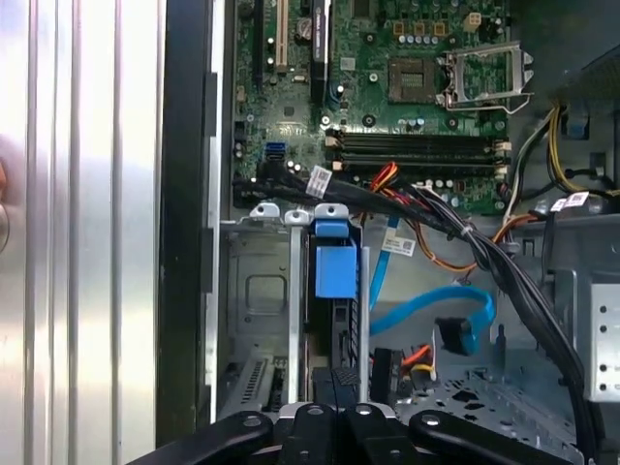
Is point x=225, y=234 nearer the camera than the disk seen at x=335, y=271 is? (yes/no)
No.

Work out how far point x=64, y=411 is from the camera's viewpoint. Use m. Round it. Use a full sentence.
The range from the camera to point x=64, y=411 is 0.35 metres.

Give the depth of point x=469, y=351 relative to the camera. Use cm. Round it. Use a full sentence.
The camera is separated from point x=469, y=351 by 15 centimetres.

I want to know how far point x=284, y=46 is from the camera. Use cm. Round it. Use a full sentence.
Point x=284, y=46 lies at roughly 33 centimetres from the camera.

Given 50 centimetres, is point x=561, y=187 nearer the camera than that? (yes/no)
Yes.

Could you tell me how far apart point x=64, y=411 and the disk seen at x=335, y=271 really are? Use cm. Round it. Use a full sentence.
The disk seen at x=335, y=271 lies at a distance from point x=64, y=411 of about 32 centimetres.

